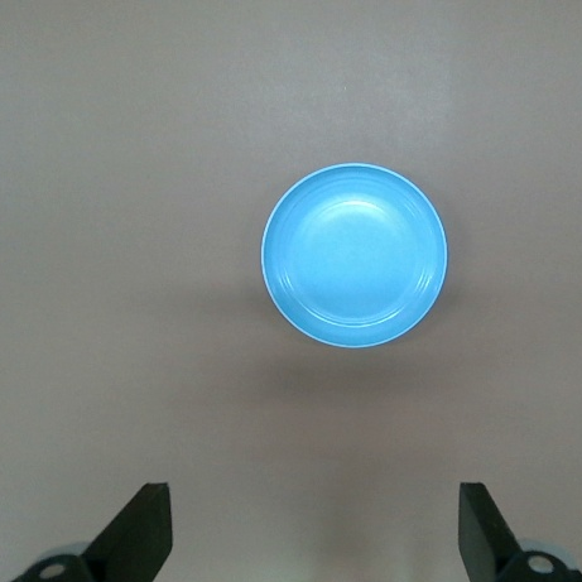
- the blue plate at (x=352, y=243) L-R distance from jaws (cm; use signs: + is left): -1.6
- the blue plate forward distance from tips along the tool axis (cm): 37.9
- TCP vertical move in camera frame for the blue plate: up
